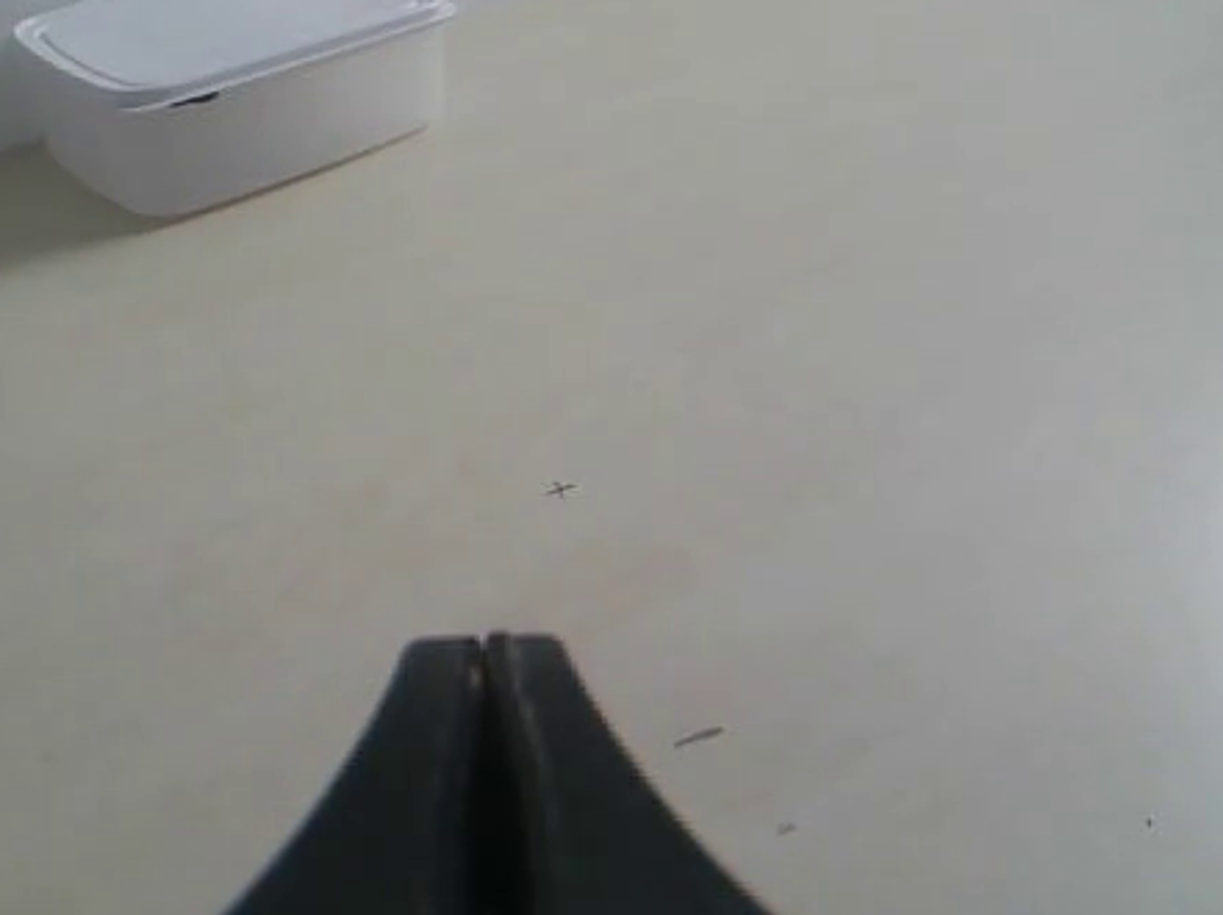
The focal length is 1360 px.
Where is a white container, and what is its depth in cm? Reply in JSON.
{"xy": [192, 90], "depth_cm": 57.5}
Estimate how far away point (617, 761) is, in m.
0.094
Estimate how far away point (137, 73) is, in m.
0.584
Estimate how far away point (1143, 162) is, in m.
0.604
